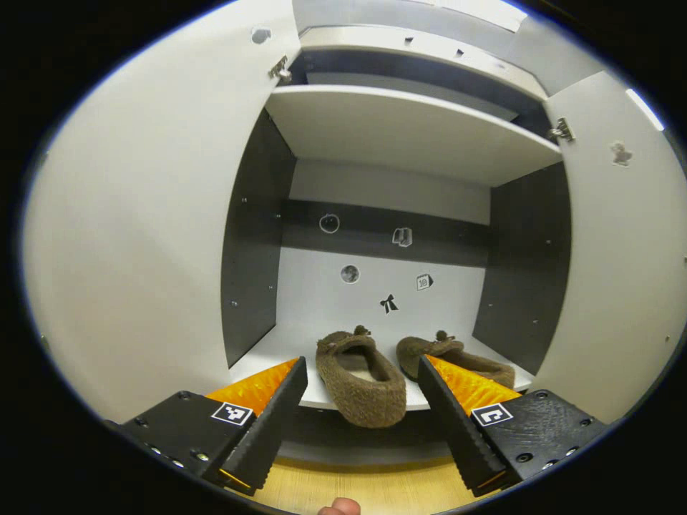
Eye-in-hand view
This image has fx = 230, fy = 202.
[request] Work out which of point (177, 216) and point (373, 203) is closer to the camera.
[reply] point (177, 216)
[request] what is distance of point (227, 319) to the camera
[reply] about 26.6 cm
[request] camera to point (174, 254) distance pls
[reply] about 15.2 cm
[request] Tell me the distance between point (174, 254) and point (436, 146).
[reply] about 40.5 cm
